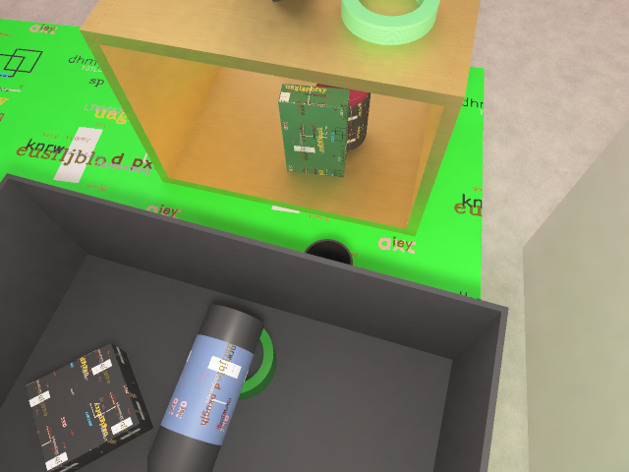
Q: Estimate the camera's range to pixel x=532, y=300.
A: Roughly 141.6 centimeters from the viewpoint.
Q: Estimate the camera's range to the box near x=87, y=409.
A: Roughly 61.3 centimeters from the viewpoint.
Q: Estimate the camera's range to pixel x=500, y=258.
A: Roughly 154.8 centimeters from the viewpoint.
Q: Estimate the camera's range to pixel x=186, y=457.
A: Roughly 53.0 centimeters from the viewpoint.
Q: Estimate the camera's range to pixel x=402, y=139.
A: Roughly 84.8 centimeters from the viewpoint.
